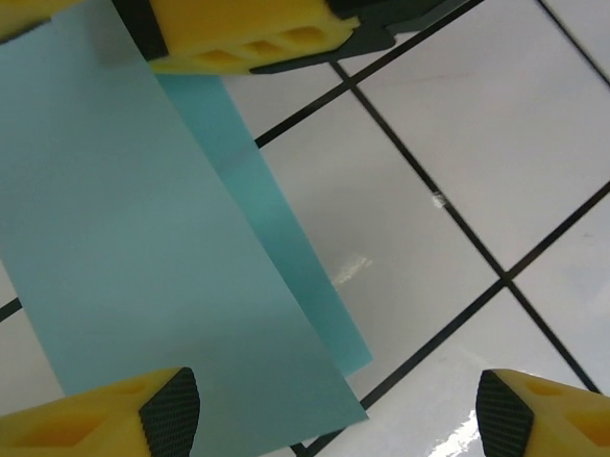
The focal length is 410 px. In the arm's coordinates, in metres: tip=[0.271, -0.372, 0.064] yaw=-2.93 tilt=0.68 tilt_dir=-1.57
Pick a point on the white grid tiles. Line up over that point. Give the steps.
White grid tiles: pixel (521, 142)
Going straight down, the gripper lands at: (310, 364)
Offset right in the picture: about 0.089 m
Offset up in the picture: about 0.089 m
Picture right, in the arm's axes = (cos(yaw), sin(yaw)) = (cos(-2.93), sin(-2.93)) = (-0.978, -0.210)
Picture up, in the arm's axes = (-sin(yaw), cos(yaw)) = (0.210, -0.978)
Move = offset right * picture right + offset up * picture up = 0.089 * (-0.978, -0.210) + 0.089 * (0.210, -0.978) = (-0.068, -0.106) m
New position = tip + move = (0.271, -0.372) + (-0.068, -0.106) = (0.203, -0.478) m
Length of the move = sqrt((-0.068)^2 + (-0.106)^2) = 0.126 m
Already lined up (within 0.02 m)? 0.126 >= 0.02, so no
